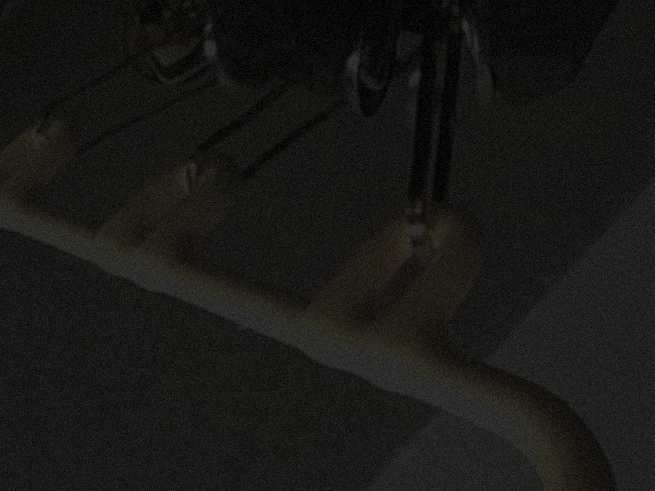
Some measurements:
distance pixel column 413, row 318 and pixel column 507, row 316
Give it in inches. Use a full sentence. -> From pixel column 413, row 318 to pixel column 507, row 316 it is 36.6 inches.
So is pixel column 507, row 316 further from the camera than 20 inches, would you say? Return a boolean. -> True
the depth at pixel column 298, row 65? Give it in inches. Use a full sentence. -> The depth of pixel column 298, row 65 is 3.5 inches.
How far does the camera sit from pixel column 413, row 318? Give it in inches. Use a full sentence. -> Pixel column 413, row 318 appears at a camera distance of 3.7 inches.
